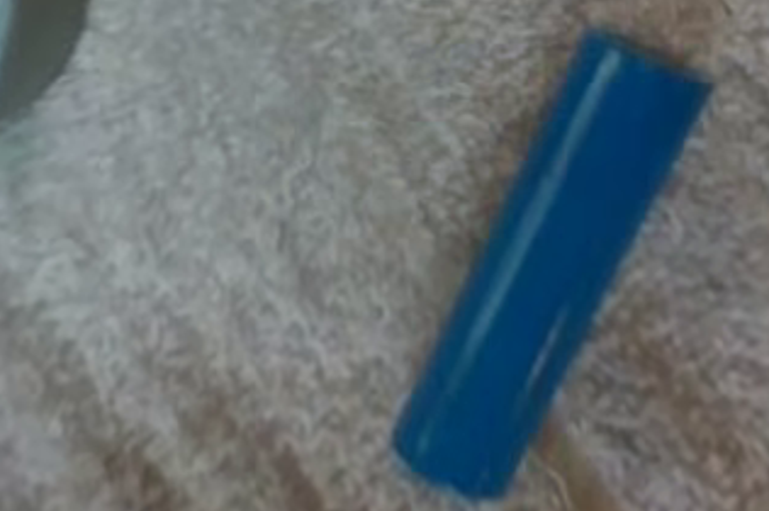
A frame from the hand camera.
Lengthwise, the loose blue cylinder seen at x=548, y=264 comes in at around 7 cm.
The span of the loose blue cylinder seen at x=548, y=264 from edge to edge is 2 cm.
